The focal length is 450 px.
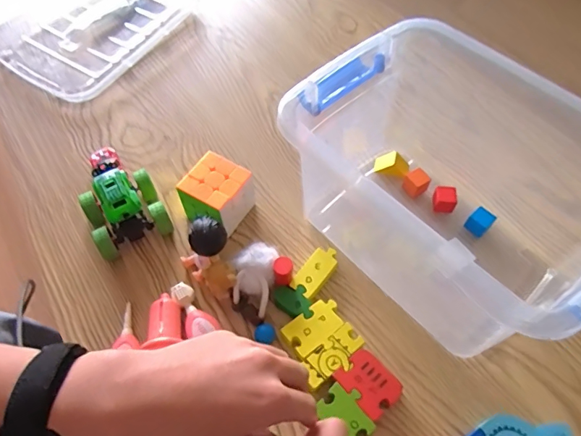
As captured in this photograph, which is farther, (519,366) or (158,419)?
(519,366)

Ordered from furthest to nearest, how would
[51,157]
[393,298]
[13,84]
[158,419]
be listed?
1. [13,84]
2. [51,157]
3. [393,298]
4. [158,419]

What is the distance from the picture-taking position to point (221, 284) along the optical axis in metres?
0.419

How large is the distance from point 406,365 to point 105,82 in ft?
1.654

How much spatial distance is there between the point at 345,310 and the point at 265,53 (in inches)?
16.12

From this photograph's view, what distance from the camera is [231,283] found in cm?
41.8

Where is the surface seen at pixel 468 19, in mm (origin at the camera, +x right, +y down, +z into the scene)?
(649, -726, 1682)

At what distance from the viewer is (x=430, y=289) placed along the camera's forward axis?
44.9 cm

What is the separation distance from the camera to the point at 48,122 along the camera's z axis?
0.561 meters

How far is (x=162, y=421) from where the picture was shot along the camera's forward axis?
0.264 m

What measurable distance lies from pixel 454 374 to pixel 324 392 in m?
0.119

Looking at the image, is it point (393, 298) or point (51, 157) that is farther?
point (51, 157)

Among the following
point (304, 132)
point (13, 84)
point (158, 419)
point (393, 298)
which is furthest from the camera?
point (13, 84)

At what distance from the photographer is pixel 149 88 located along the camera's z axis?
612 millimetres

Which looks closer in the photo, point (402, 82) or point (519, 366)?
point (519, 366)

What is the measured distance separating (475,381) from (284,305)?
0.180 m

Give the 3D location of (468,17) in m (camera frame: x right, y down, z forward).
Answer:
(0.650, -0.733, 1.685)

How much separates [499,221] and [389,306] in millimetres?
160

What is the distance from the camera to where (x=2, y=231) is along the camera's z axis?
3.210 ft

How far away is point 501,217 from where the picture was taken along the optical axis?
0.495 meters

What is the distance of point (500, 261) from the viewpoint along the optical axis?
0.481m

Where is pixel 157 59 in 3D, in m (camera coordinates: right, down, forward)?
(-0.192, -0.228, 0.645)

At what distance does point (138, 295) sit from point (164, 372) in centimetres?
19.6
